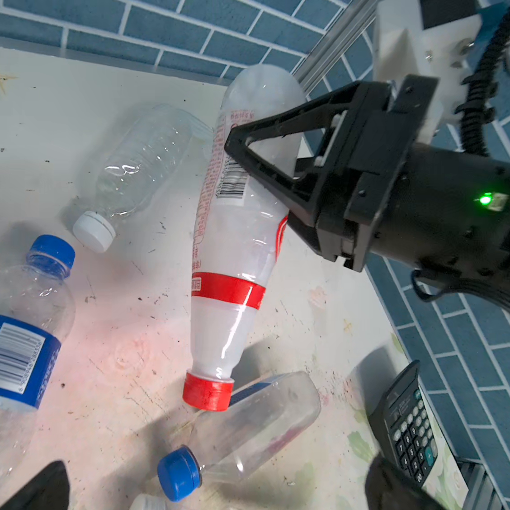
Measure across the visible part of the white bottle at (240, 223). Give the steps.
Physical span ≈ 21.1 cm
Opposite edges: (205, 409), (270, 65)
Apparent span = √((270 − 205)² + (409 − 65)²) = 350 px
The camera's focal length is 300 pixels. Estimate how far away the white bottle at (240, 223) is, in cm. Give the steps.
Depth = focal length × physical span / apparent span = 300 × 21.1 / 350 = 18.1 cm
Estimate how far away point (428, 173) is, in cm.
14.3
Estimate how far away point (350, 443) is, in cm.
38.3
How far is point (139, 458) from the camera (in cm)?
25.0
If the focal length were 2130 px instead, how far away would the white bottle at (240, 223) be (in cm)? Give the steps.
Depth = focal length × physical span / apparent span = 2130 × 21.1 / 350 = 128.4 cm
